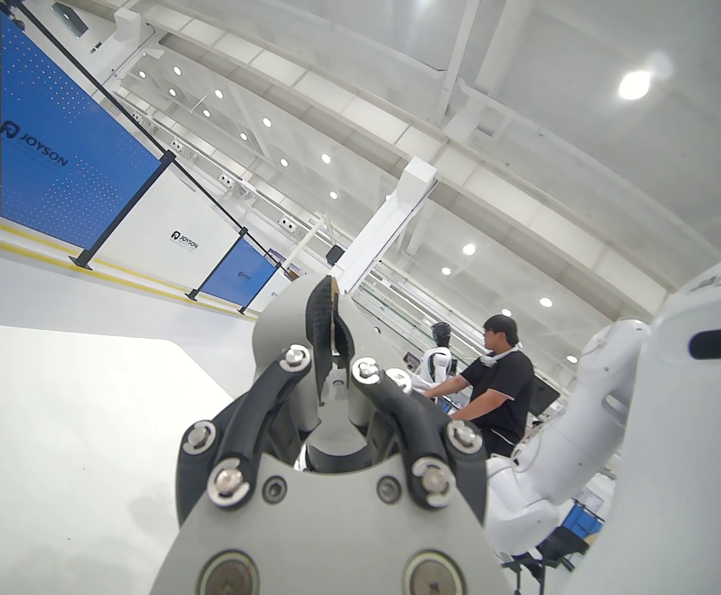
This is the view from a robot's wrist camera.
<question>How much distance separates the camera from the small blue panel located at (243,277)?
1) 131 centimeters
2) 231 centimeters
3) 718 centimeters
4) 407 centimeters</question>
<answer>4)</answer>
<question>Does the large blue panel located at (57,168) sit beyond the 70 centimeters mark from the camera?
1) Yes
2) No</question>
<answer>1)</answer>
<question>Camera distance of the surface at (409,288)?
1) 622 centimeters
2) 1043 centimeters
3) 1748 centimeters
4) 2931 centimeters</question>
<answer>1)</answer>
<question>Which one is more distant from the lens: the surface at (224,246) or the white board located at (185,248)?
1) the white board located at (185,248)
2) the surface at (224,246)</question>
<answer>2)</answer>
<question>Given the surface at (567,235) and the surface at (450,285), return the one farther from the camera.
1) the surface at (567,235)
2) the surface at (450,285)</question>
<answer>2)</answer>
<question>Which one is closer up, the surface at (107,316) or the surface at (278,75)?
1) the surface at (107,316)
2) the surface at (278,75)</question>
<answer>1)</answer>
